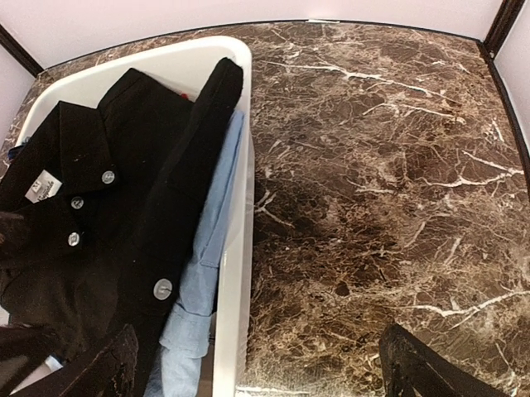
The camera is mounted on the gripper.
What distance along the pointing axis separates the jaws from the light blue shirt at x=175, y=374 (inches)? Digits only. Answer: 0.9
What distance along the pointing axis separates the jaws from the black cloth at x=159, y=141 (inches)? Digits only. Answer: 7.0
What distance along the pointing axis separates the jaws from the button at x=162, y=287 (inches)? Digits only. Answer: 1.8
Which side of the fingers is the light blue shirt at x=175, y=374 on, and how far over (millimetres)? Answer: 50 to the left
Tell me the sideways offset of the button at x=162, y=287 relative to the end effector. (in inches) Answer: 2.0 to the left
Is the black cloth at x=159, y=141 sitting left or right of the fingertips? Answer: left
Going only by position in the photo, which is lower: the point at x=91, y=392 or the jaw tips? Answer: the point at x=91, y=392
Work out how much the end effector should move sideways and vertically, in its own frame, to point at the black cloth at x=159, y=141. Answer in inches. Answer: 3.5 to the left and 1.2 up
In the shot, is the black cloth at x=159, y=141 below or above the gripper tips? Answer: above
